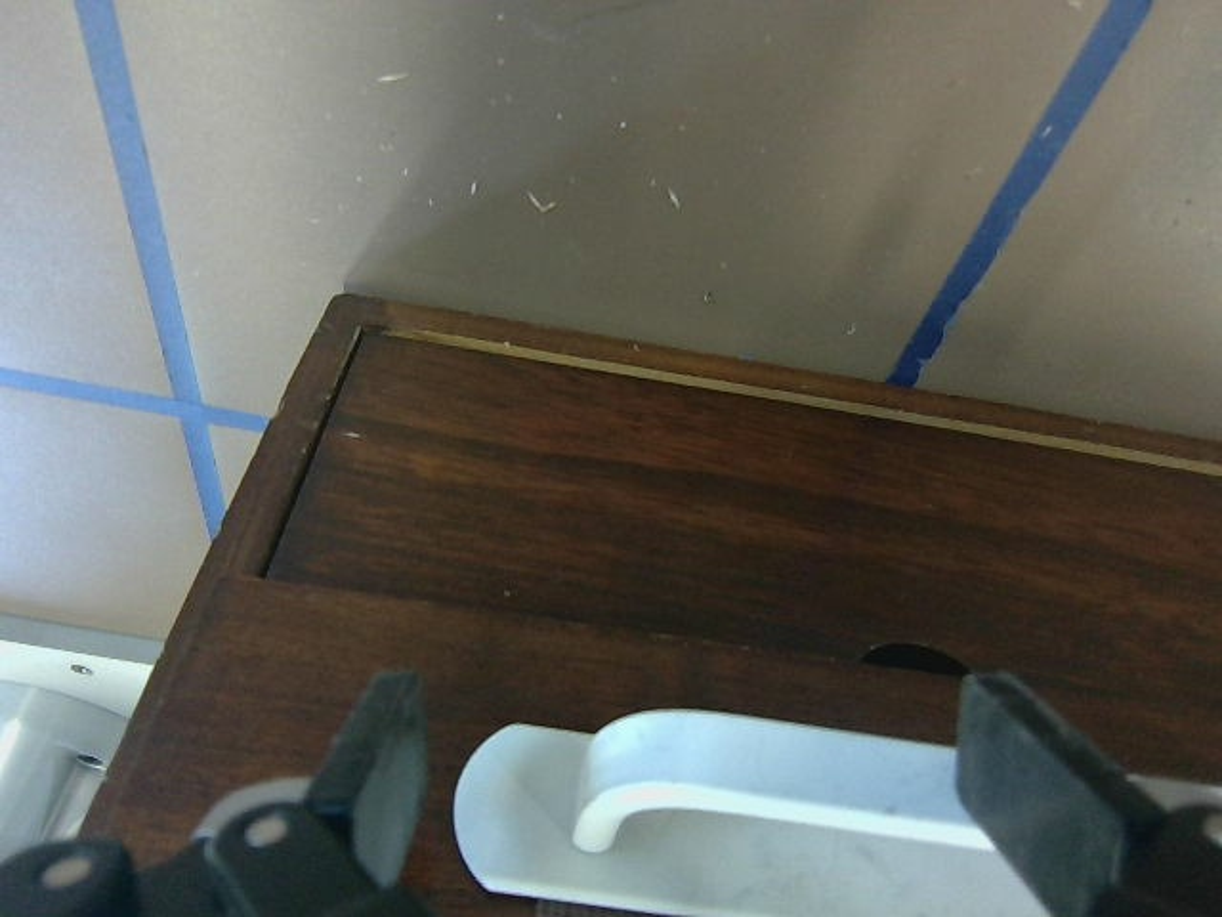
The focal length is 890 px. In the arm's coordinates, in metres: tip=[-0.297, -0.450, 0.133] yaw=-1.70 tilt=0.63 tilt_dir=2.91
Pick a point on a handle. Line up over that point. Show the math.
Handle: pixel (697, 767)
Where the gripper would land: (690, 673)
Error right in the image ≈ 0.002 m
Error up in the image ≈ 0.003 m
Image right, in the arm's axes = (cos(yaw), sin(yaw)) = (cos(-1.70), sin(-1.70)) = (-0.129, -0.992)
Image up, in the arm's axes = (-sin(yaw), cos(yaw)) = (0.992, -0.129)
Move = error right × image right + error up × image up = 0.002 × (-0.129, -0.992) + 0.003 × (0.992, -0.129) = (0.003, -0.002) m
Target = tip + move = (-0.297, -0.450) + (0.003, -0.002) = (-0.294, -0.452) m
Length of the move = √(0.003² + (-0.002)²) = 0.004 m
Already lined up (within 0.02 m)? 0.004 < 0.02, so yes
